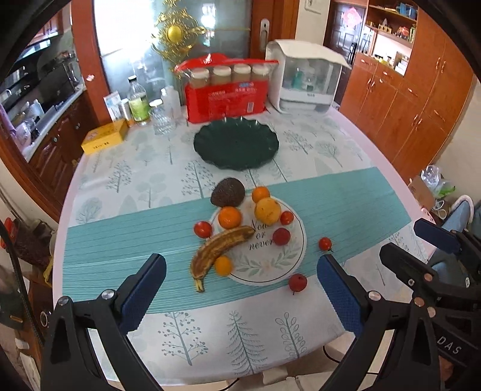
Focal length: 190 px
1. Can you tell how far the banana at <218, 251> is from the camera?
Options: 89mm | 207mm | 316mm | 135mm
316mm
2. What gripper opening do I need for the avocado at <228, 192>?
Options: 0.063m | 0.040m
0.063m
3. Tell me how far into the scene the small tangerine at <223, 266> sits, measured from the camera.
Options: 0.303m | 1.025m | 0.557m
0.303m
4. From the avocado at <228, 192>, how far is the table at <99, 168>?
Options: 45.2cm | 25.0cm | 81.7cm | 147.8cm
45.2cm
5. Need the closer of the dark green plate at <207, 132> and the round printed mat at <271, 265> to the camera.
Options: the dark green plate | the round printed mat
the round printed mat
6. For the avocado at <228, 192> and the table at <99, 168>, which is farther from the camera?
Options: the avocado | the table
the table
